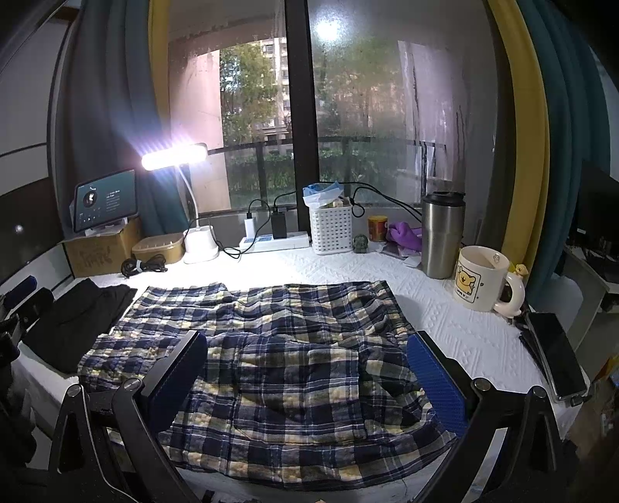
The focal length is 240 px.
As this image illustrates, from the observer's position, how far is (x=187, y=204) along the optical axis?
0.62 m

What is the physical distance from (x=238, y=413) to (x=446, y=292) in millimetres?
380

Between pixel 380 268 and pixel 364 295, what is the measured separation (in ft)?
0.50

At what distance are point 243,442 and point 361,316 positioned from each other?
0.23 m

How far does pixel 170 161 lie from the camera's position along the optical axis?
1.428 ft

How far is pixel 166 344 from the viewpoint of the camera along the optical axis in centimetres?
26.1

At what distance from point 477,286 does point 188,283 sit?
0.56m

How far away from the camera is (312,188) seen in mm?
545

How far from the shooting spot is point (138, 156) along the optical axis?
54.4cm

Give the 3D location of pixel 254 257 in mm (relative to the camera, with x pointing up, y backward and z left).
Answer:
(19, -600, 129)

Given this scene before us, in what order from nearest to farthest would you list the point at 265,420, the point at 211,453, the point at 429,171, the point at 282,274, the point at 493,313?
the point at 211,453 → the point at 265,420 → the point at 493,313 → the point at 282,274 → the point at 429,171

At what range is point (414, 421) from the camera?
0.16 m

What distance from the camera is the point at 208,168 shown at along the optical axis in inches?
25.68

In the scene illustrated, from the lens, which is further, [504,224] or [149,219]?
[149,219]

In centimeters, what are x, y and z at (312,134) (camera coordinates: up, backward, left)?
(35.0, -57.4, -1.8)

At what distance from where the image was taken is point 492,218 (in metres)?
0.55

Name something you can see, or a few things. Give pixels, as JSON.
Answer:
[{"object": "phone", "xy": [557, 356]}]

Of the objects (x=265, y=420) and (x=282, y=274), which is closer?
(x=265, y=420)
